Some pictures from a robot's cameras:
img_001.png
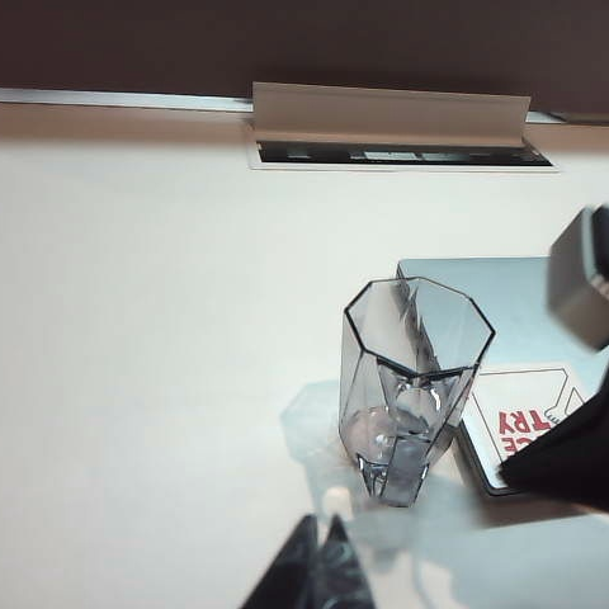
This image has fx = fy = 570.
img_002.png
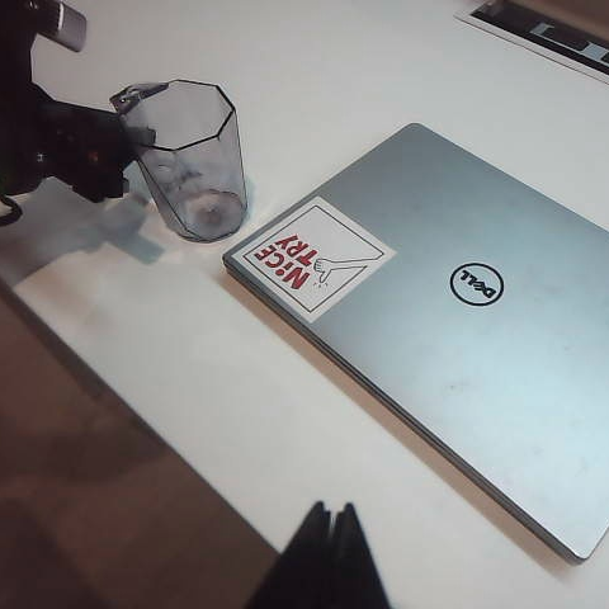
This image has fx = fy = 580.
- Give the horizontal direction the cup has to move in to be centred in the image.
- right
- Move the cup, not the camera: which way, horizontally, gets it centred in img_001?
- left
